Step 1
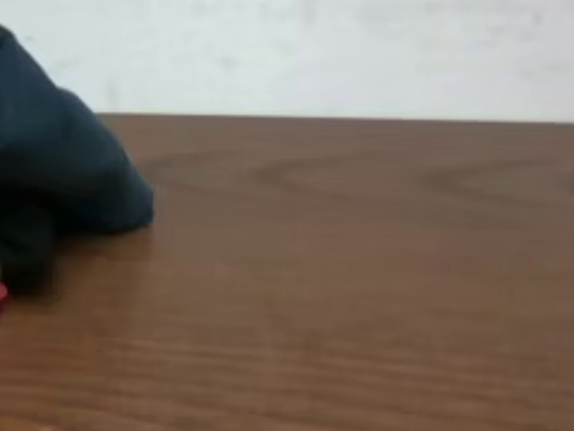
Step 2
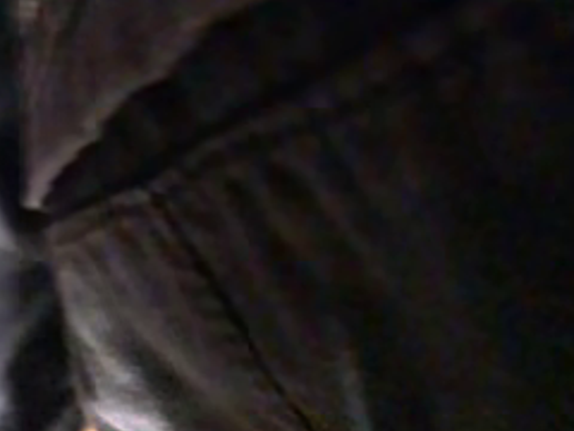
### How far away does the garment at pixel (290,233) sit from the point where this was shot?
8.5cm.

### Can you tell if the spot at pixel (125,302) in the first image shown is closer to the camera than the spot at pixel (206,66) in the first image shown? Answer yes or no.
Yes.

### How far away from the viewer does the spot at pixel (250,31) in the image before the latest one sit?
59.2cm.

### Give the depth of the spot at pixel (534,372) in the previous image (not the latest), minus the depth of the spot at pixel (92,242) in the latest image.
28.4cm.

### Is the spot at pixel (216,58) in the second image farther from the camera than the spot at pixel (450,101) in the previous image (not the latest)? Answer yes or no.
No.

